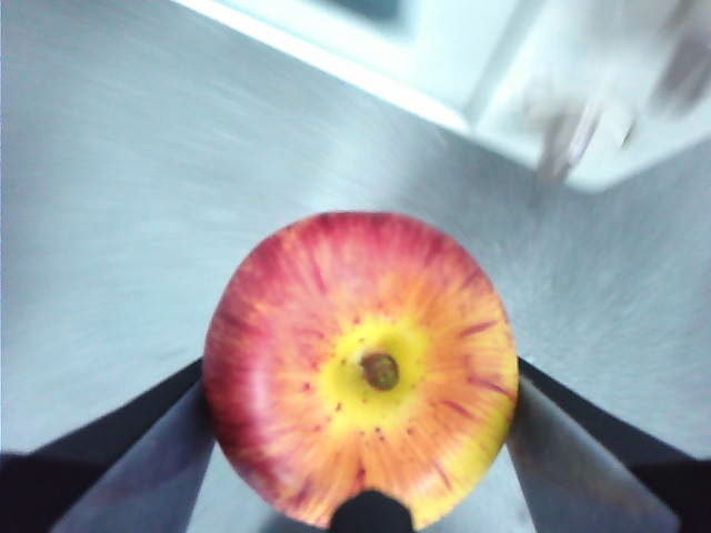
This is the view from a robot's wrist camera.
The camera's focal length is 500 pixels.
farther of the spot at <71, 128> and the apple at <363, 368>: spot at <71, 128>
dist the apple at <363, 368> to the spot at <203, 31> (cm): 22.6
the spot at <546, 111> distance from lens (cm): 17.0
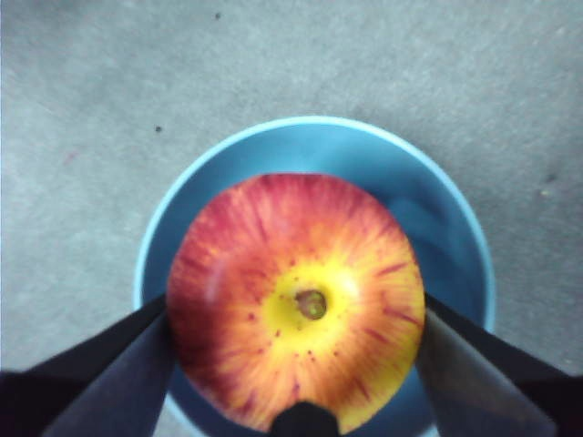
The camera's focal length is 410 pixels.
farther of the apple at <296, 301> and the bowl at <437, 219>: bowl
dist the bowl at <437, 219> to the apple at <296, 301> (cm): 8.0
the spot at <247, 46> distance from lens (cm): 22.4
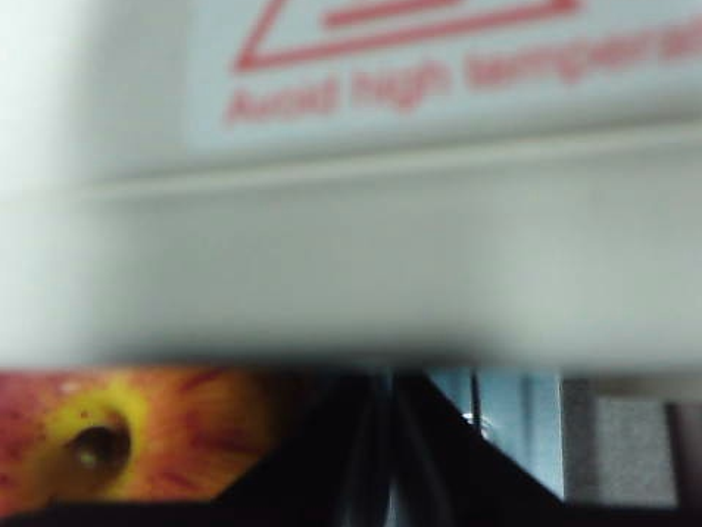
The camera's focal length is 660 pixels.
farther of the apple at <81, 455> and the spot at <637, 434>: spot at <637, 434>
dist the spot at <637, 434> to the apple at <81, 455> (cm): 16.9
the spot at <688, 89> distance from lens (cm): 7.5
